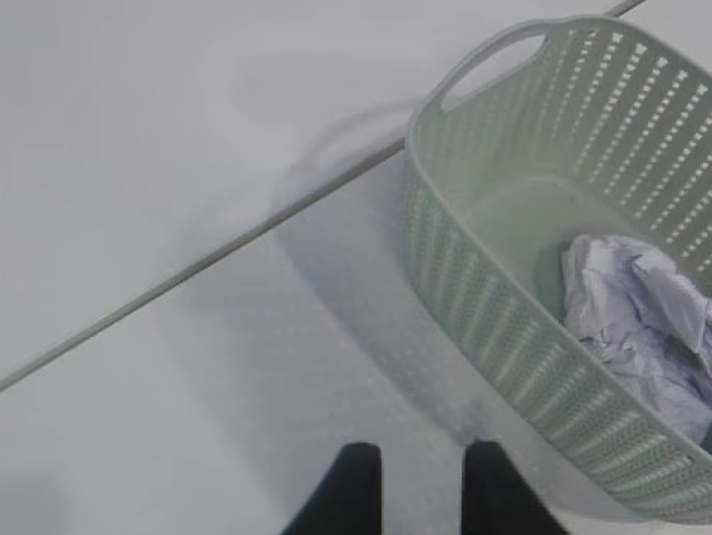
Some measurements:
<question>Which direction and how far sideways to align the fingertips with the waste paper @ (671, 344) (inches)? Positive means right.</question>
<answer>+4.7</answer>
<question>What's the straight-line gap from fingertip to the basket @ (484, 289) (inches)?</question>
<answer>6.4</answer>
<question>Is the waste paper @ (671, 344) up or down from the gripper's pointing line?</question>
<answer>down</answer>
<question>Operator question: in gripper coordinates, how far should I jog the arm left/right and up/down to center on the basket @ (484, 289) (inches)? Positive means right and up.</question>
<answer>+1.0, -0.8</answer>
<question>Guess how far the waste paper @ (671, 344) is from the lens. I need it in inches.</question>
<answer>13.6</answer>
